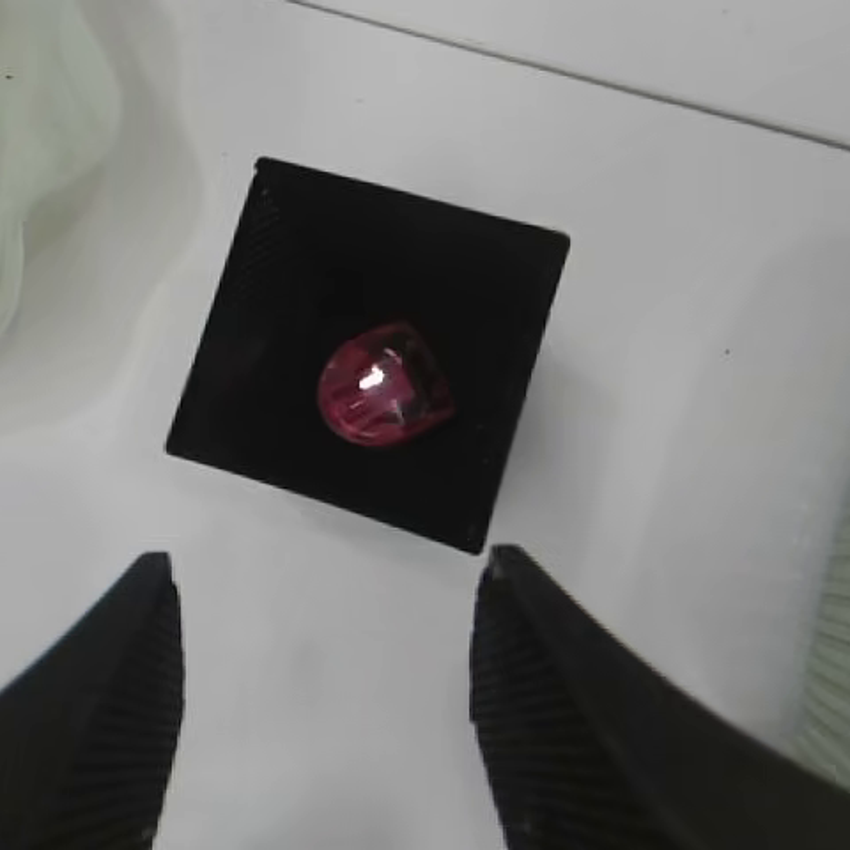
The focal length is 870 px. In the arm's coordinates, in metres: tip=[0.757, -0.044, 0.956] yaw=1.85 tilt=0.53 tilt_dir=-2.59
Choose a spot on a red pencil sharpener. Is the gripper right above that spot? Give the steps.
Red pencil sharpener: at (383, 388)
Going straight down, the gripper lands at: (361, 534)
Gap right in the image ≈ 0.002 m
Gap up in the image ≈ 0.036 m
Image right, in the arm's axes = (cos(yaw), sin(yaw)) = (cos(1.85), sin(1.85)) = (-0.276, 0.961)
Image up, in the arm's axes = (-sin(yaw), cos(yaw)) = (-0.961, -0.276)
Move = gap right × image right + gap up × image up = 0.002 × (-0.276, 0.961) + 0.036 × (-0.961, -0.276) = (-0.035, -0.008) m
Target = tip + move = (0.757, -0.044) + (-0.035, -0.008) = (0.722, -0.052) m
Distance to move = √((-0.035)² + (-0.008)²) = 0.036 m
Lined up (within 0.02 m)? 0.036 ≥ 0.02, so no
